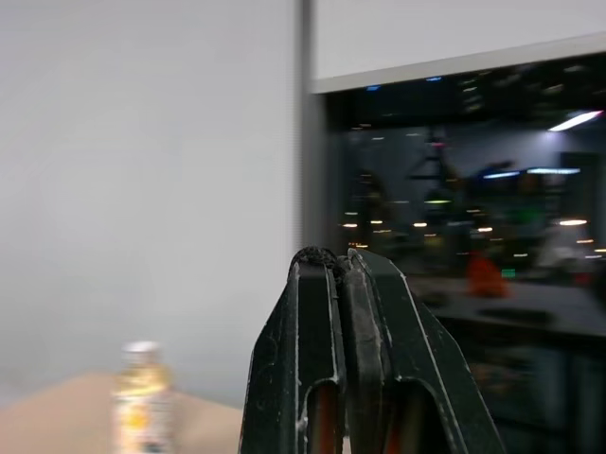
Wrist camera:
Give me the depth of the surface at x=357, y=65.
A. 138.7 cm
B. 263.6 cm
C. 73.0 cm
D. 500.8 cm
C
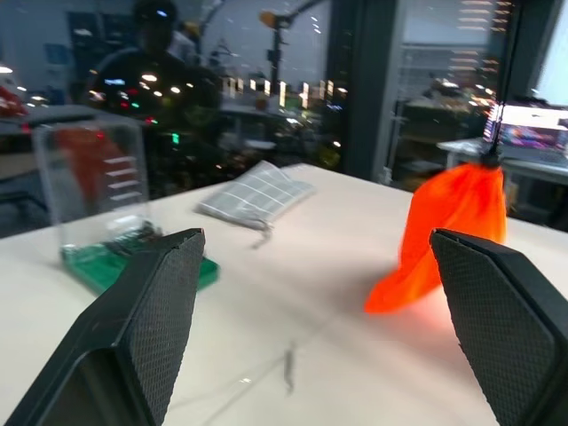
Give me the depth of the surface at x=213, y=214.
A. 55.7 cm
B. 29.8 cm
A
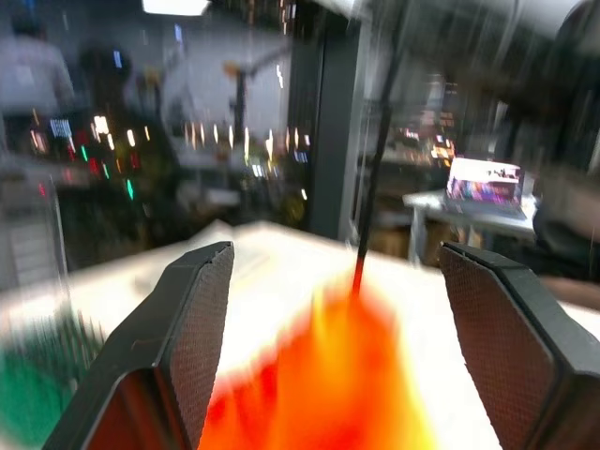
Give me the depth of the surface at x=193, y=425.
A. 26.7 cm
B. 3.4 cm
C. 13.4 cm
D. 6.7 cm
D
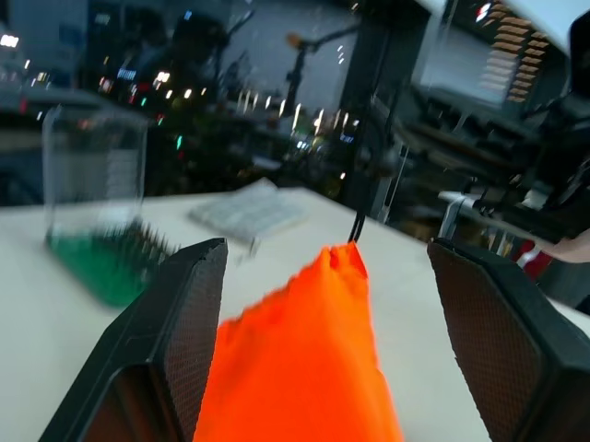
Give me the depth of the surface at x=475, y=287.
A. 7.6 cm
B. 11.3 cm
A
